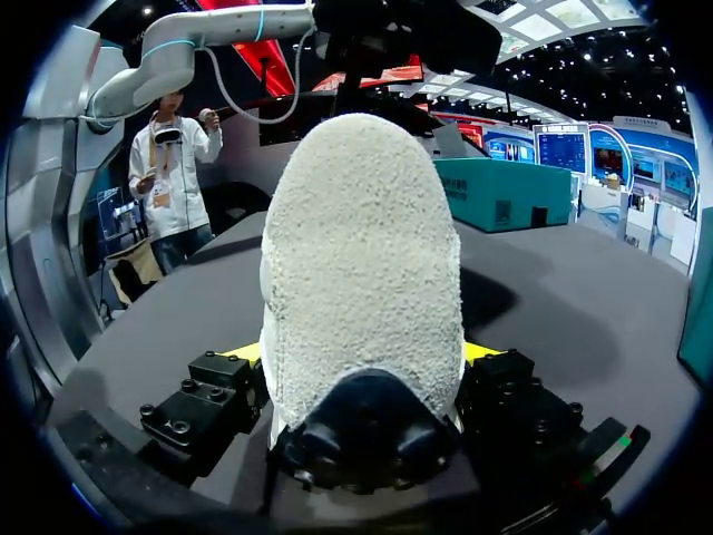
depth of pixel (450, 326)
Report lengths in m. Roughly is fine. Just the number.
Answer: 0.07
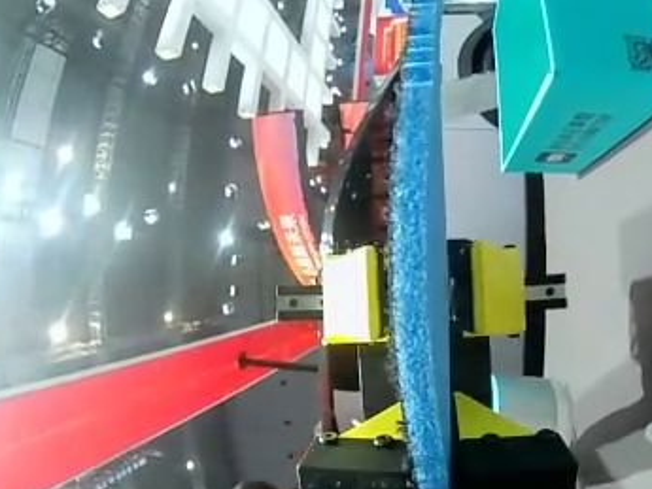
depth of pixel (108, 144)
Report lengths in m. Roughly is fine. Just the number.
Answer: 4.78
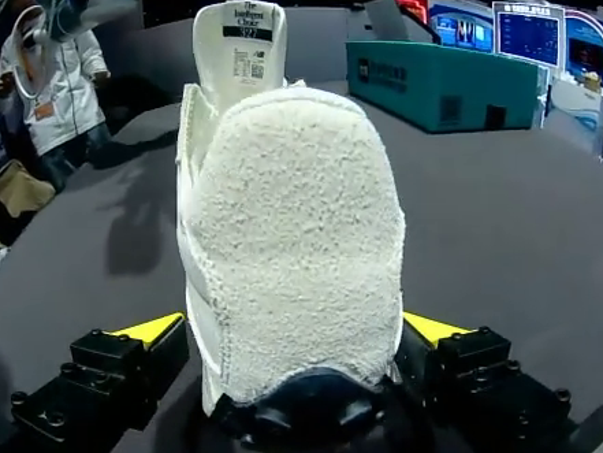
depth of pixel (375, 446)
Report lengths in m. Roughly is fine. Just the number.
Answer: 0.10
